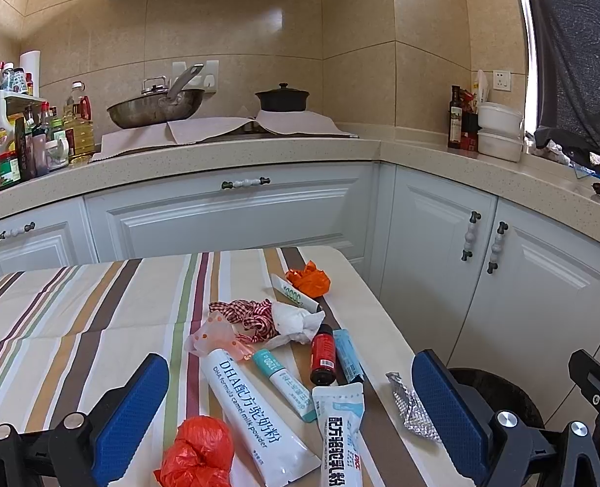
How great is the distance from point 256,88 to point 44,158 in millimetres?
873

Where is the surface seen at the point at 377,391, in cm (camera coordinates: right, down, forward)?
(7.2, 13.3, 24.4)

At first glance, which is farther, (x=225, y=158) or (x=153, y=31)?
(x=153, y=31)

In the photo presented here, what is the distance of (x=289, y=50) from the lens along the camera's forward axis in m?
1.13

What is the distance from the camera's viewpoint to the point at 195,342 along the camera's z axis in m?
0.26

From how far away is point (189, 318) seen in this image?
342 mm

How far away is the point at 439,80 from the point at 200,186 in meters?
0.93

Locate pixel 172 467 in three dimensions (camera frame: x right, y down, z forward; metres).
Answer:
(-0.077, 0.134, 0.133)

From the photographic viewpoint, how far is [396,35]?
31.22 inches

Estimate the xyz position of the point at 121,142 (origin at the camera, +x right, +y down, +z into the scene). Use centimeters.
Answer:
(-46.8, -28.3, 67.1)

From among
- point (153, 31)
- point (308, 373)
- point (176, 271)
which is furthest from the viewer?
point (153, 31)

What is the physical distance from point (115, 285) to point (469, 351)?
31.14 inches

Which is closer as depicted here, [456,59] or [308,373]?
[308,373]

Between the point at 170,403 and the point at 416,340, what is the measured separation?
2.600 feet

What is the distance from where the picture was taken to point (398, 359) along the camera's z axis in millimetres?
281

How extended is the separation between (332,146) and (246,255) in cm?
41.4

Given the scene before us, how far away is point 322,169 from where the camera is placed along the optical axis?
31.05 inches

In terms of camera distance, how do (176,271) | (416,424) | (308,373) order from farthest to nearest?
(176,271) → (308,373) → (416,424)

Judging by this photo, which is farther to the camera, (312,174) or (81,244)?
(312,174)

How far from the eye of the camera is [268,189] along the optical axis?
29.50 inches

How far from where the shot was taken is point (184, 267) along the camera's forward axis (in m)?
0.47

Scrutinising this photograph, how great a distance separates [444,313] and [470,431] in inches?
29.65

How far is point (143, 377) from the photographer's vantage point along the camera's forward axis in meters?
0.09
